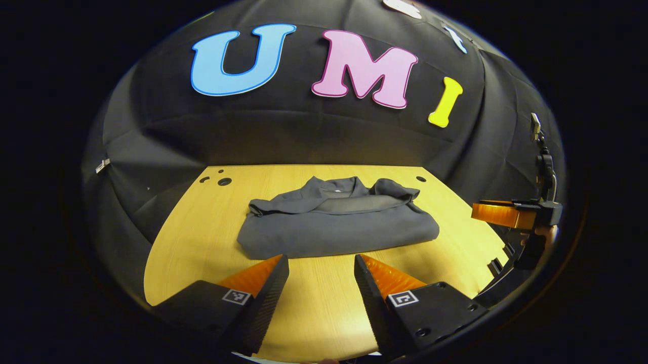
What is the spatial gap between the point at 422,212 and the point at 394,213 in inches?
3.94

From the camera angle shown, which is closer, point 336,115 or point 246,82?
point 246,82

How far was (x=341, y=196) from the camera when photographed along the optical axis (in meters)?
0.504

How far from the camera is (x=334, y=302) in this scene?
0.722 feet

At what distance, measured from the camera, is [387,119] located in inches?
20.91

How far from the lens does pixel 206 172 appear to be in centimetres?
55.7

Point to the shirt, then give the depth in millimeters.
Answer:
(336,227), 345 millimeters

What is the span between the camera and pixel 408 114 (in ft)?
1.703

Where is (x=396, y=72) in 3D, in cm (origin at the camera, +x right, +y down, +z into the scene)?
(25.3, -44.7, 38.6)

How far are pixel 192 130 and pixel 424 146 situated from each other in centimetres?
100.7

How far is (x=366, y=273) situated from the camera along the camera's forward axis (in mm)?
108

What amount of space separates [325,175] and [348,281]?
43.4 centimetres

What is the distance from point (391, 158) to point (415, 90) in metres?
0.371

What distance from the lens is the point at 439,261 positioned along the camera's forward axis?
0.968ft

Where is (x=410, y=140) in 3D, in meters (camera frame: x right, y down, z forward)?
(0.389, -0.225, 0.622)

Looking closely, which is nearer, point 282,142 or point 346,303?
point 346,303

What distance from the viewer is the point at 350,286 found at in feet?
0.829

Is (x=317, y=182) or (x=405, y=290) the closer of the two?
(x=405, y=290)
